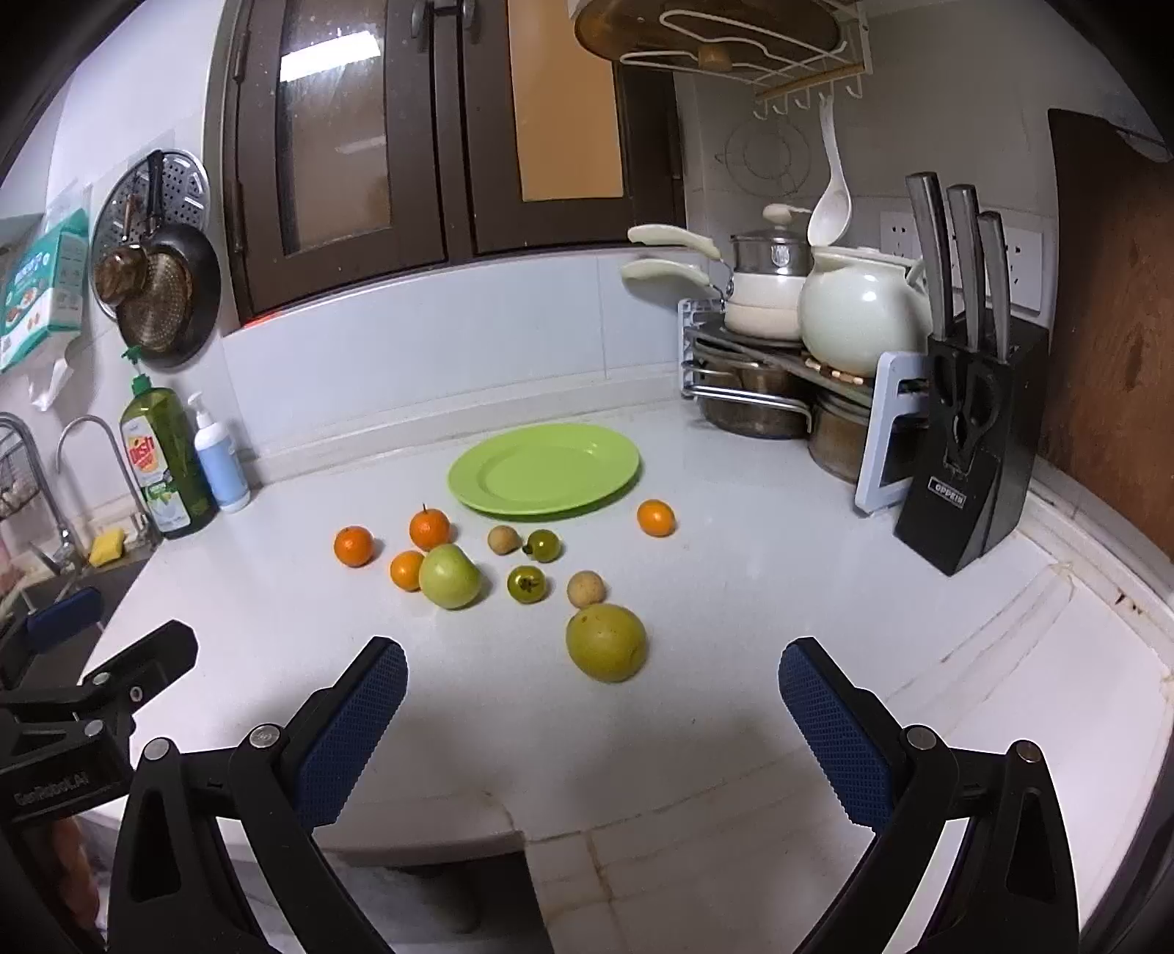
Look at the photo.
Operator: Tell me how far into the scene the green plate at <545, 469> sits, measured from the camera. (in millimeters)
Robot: About 530 mm.
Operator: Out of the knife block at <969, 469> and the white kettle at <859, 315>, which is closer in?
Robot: The knife block.
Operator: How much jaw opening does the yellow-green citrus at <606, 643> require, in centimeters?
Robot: I'd put it at 5.0 cm.
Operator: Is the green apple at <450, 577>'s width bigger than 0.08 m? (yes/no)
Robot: no
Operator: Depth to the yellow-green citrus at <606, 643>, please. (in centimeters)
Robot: 25.4 cm, roughly.
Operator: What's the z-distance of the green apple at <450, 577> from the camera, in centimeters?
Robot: It's roughly 32.0 cm from the lens.
